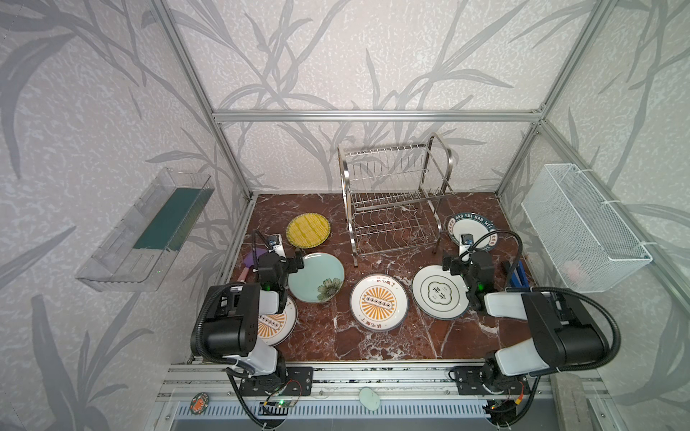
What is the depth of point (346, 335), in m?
0.838
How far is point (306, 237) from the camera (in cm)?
106.9
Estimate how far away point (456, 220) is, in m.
1.126
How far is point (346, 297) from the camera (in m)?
0.922
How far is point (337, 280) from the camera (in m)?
0.946
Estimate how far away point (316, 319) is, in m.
0.869
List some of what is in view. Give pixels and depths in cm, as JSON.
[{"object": "pale green oval puck", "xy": [367, 395], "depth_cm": 71.4}, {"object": "stainless steel dish rack", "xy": [391, 203], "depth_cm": 75.9}]
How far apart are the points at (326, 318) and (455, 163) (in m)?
0.839
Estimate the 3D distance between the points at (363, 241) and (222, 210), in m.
0.590
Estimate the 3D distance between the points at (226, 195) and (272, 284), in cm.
56.6
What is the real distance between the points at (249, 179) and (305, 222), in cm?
35.5
